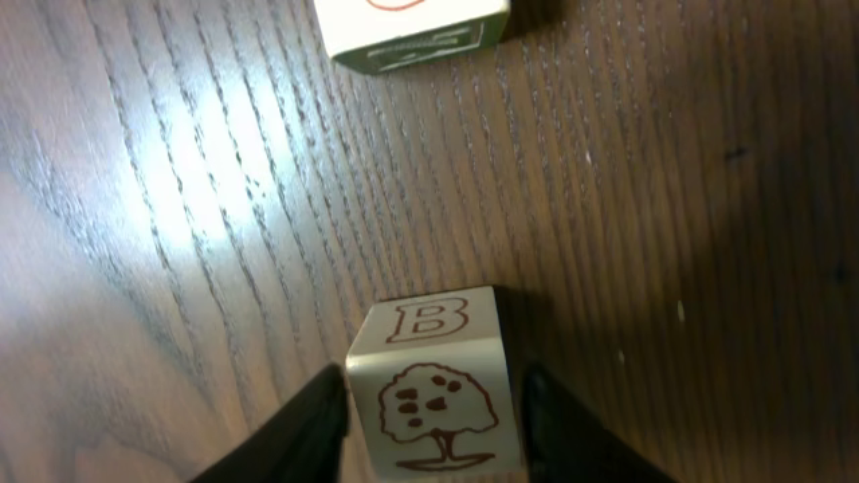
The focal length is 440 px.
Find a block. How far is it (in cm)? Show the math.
Location: (424, 360)
Endpoints: (355, 402), (507, 376)
Apparent size = √((507 - 355)² + (402 - 376)²) = 154 px
True size ≈ 2.9 cm
Distance = focal length · true size / apparent size = 440 · 2.9 / 154 = 8.3 cm
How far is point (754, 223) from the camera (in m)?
0.097
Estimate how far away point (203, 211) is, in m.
0.107
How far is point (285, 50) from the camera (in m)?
0.097
